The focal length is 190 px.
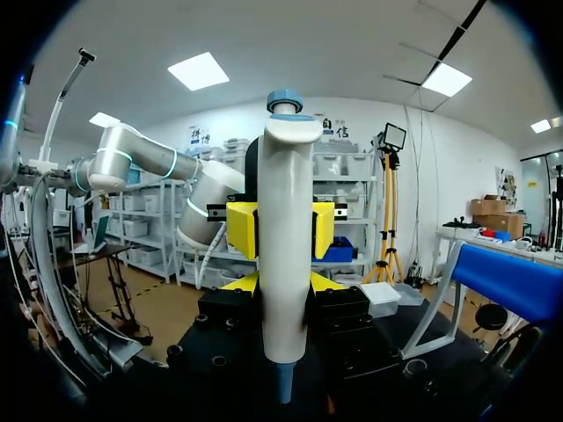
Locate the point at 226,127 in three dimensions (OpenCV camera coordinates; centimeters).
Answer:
(-86.8, -115.1, 247.2)

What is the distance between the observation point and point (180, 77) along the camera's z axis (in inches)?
62.09

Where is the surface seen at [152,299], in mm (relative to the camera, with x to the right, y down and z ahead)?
(-1514, 1066, 1511)

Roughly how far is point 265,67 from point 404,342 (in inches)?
95.35

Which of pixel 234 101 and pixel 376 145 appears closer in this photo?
pixel 376 145

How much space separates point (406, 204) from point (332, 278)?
1.401 meters

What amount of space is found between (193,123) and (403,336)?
333.4cm

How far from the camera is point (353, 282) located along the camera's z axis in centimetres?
172.1

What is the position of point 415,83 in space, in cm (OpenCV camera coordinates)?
(165.6, -156.3, 152.2)

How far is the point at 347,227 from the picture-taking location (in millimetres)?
2234

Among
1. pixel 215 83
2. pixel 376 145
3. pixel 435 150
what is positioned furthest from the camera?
pixel 435 150

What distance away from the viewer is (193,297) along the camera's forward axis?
1.771 meters

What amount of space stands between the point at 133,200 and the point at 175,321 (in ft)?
6.587

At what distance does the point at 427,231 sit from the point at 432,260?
1.584ft

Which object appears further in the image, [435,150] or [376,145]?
[435,150]

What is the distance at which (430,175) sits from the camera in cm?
207.8

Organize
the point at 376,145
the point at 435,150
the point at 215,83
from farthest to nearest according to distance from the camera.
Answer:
1. the point at 435,150
2. the point at 215,83
3. the point at 376,145

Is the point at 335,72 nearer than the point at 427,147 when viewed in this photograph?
Yes

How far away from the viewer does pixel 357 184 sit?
1561 millimetres

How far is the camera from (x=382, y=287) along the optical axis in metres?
0.513

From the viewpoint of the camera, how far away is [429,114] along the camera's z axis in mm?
2065

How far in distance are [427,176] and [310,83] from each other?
2.078 meters

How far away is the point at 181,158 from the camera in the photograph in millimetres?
547
